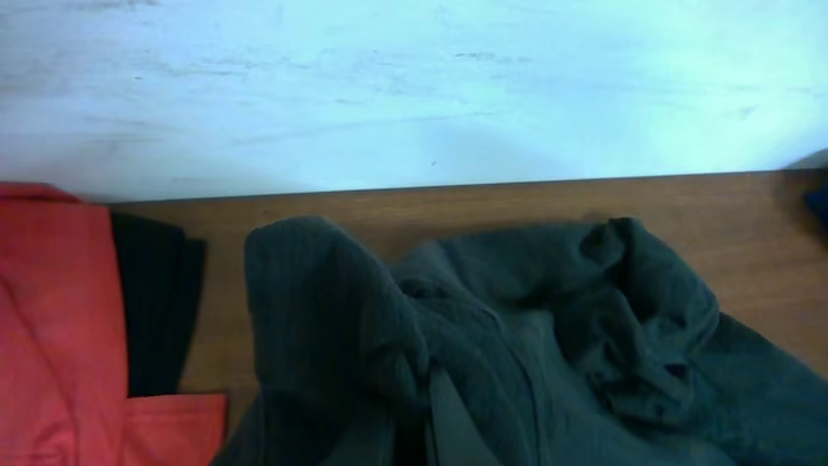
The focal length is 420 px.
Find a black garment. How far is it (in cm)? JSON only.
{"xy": [159, 256], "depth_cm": 29.9}
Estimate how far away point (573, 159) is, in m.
0.383
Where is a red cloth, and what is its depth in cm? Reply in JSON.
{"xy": [73, 422], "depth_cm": 23.7}
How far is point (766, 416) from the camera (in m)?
0.296
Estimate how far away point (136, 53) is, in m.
0.211
